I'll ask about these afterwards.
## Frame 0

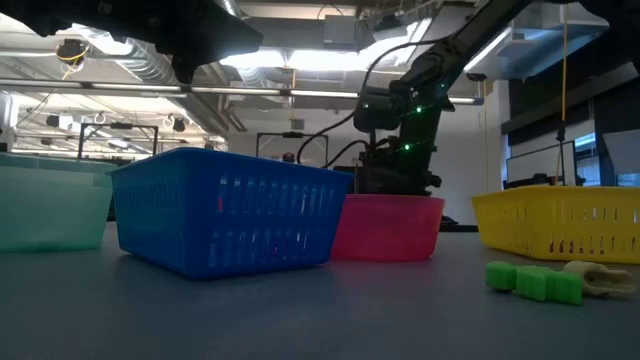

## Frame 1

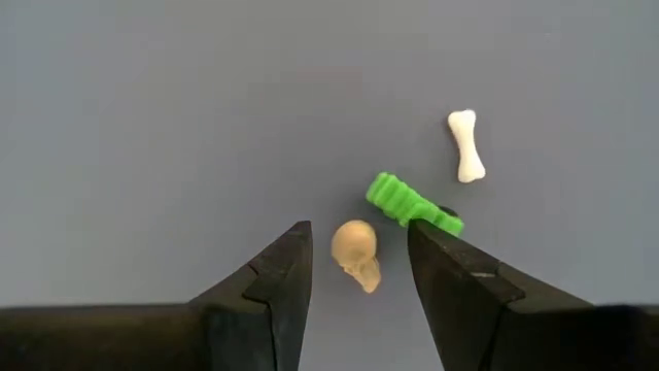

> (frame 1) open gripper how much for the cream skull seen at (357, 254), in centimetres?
1.4 centimeters
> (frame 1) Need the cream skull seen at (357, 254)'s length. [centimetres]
2.0 centimeters
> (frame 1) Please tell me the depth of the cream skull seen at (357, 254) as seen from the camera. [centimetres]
11.1 centimeters
